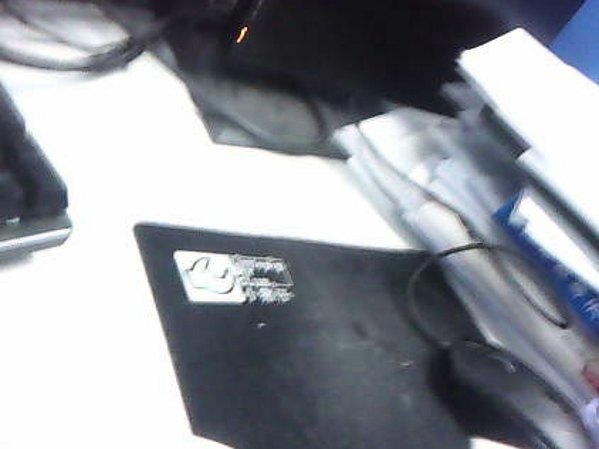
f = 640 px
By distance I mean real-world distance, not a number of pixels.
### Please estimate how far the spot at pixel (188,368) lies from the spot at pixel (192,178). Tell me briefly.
~14.6 centimetres

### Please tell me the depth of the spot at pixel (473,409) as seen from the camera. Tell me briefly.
I'd estimate 36.8 centimetres.

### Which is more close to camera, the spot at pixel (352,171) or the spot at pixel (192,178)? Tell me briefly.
The spot at pixel (192,178) is closest.

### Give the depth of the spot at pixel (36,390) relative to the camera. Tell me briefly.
Close to 24.9 centimetres.

